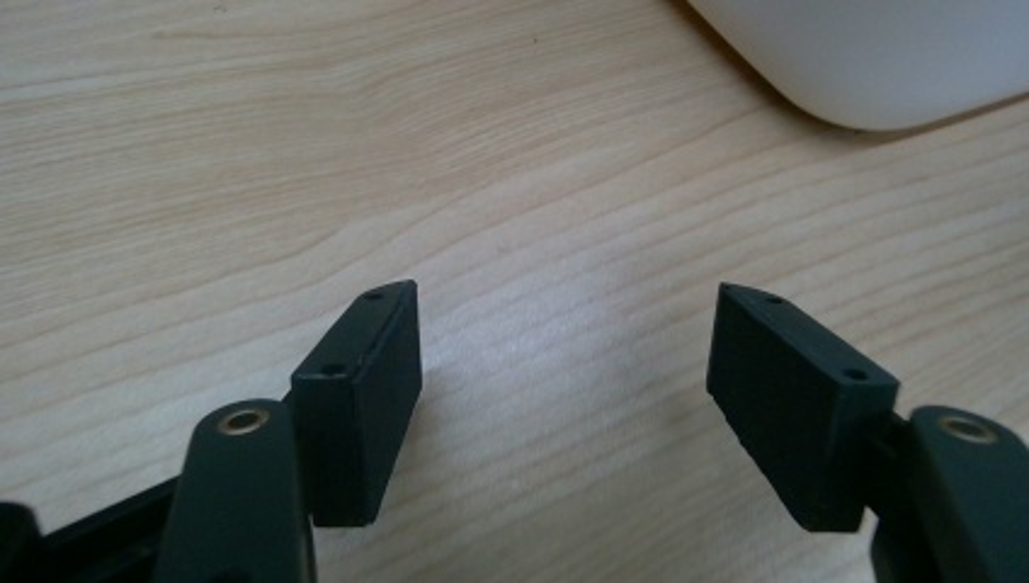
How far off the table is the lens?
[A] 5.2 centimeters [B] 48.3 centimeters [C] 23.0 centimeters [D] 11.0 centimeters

[D]

